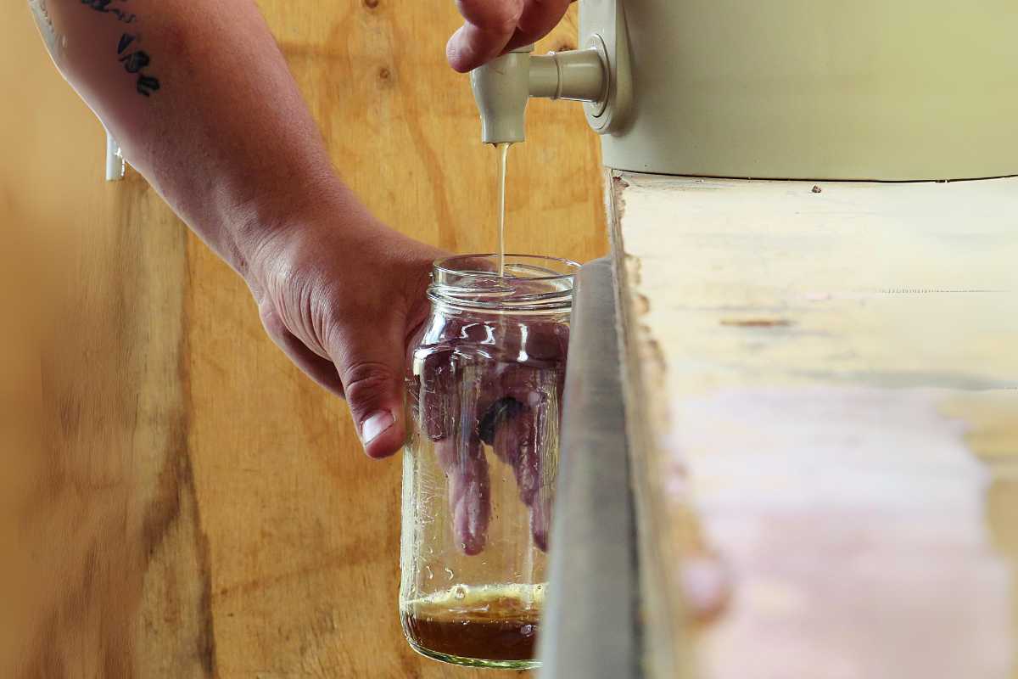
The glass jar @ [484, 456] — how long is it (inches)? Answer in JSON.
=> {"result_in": 7.0}
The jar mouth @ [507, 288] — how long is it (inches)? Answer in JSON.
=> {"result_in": 2.3}
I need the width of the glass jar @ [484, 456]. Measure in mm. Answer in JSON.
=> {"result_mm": 65}
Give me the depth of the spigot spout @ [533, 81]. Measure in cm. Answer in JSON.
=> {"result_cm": 70.9}
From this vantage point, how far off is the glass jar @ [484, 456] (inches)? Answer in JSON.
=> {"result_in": 27.2}
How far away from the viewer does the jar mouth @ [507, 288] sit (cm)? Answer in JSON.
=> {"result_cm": 65.4}
